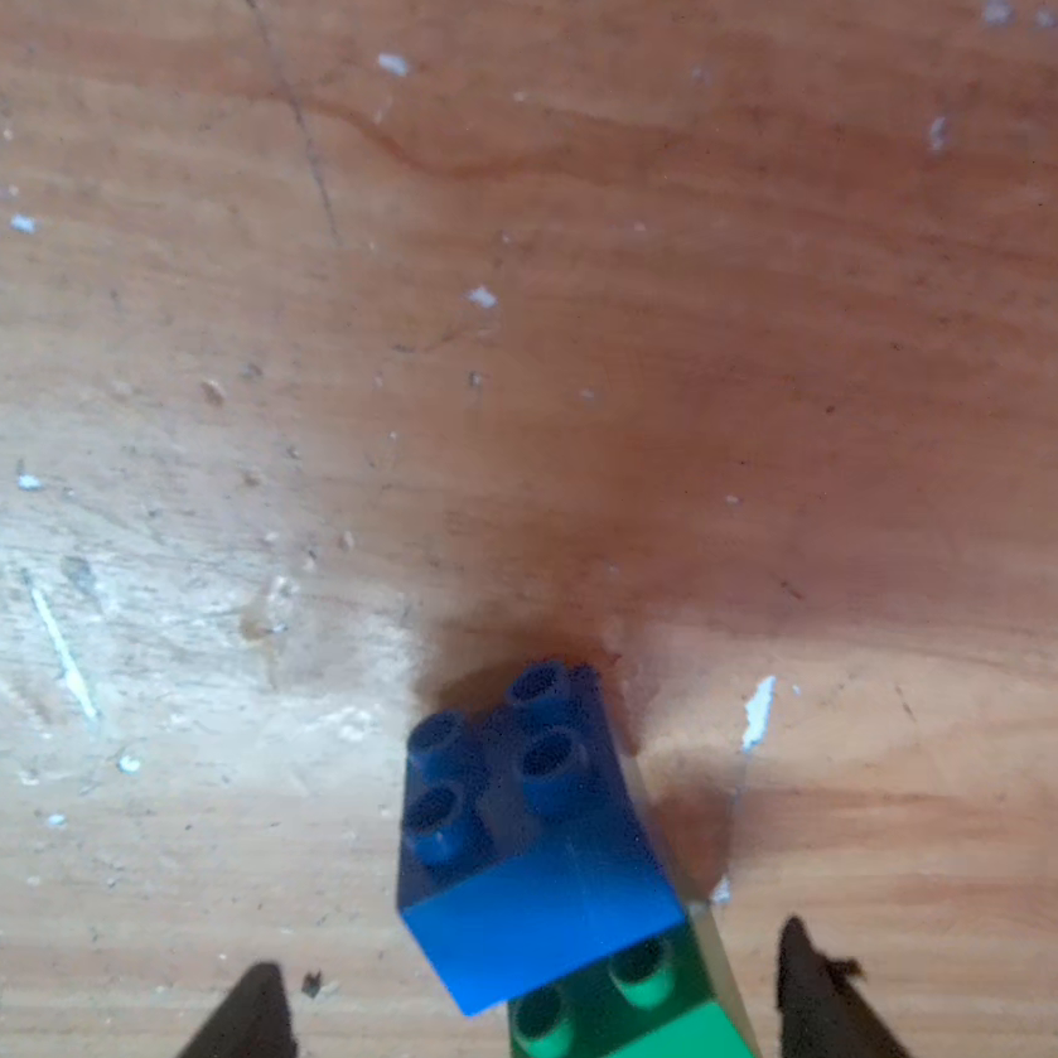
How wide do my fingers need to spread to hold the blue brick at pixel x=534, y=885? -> I'd put it at 0.031 m.
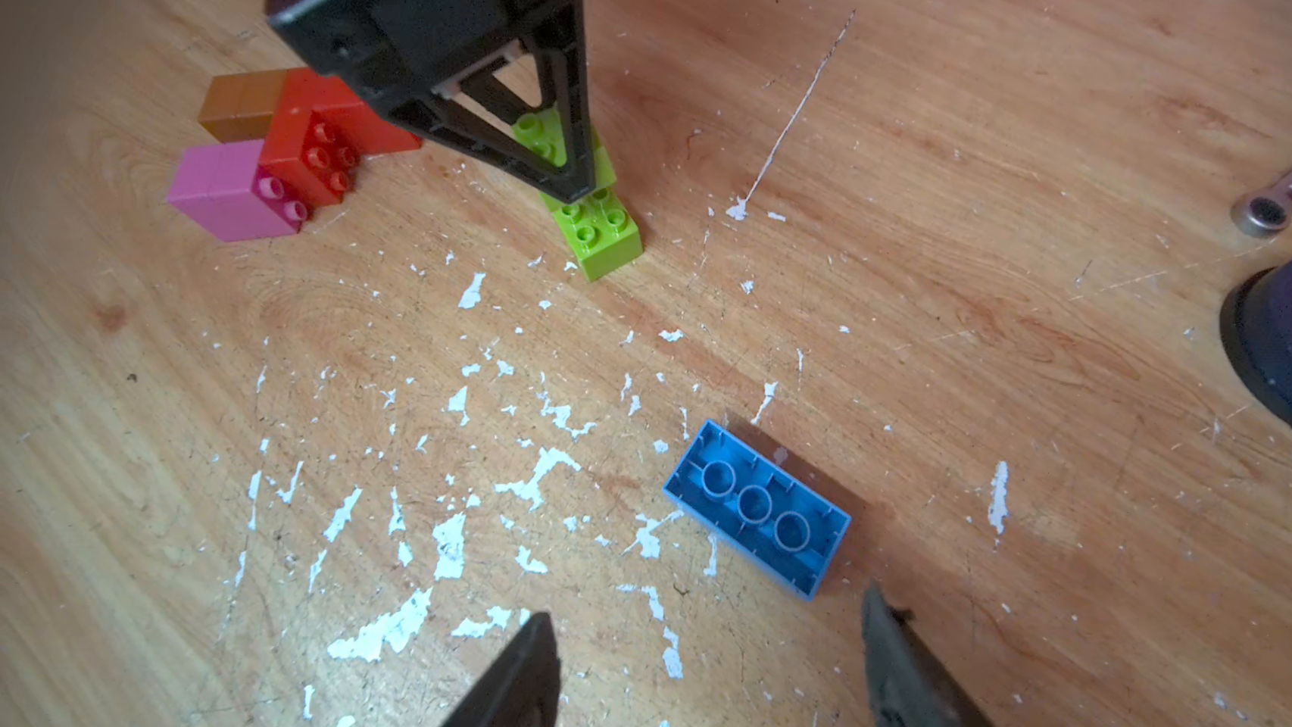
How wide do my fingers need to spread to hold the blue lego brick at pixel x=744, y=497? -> I'd put it at 0.036 m.
